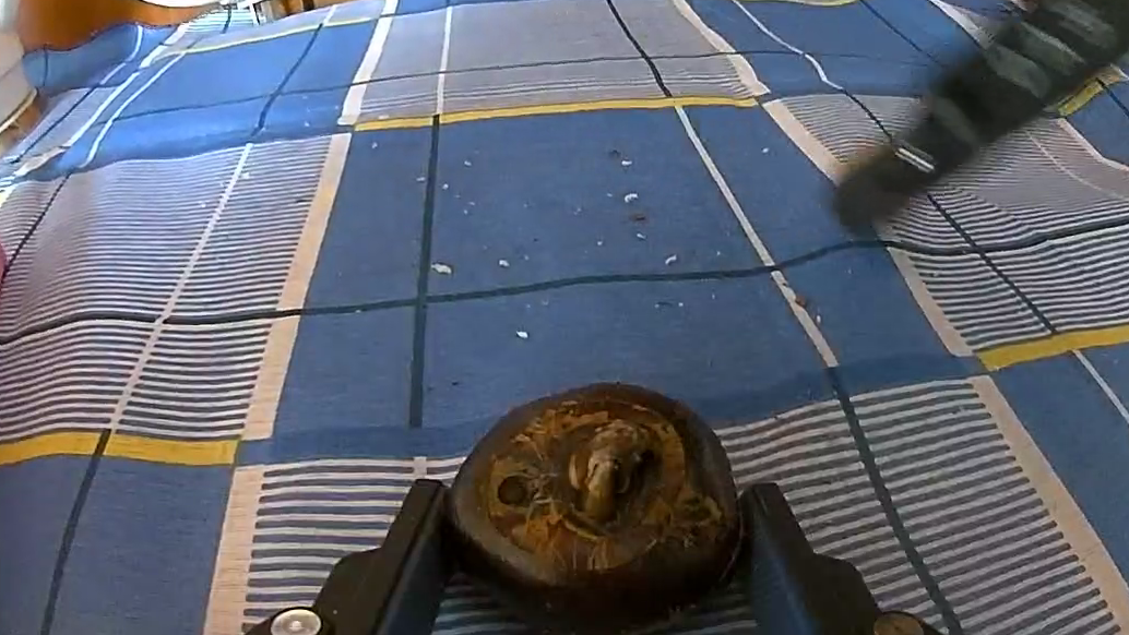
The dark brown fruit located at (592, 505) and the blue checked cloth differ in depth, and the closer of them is the dark brown fruit.
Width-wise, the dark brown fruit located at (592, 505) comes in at five centimetres.
